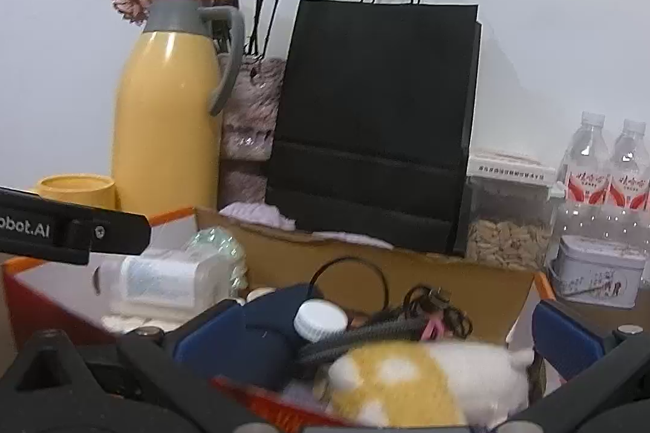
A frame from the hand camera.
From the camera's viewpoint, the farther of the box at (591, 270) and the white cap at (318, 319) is the box.
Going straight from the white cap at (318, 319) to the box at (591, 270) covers 354mm.
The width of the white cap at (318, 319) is 29mm.
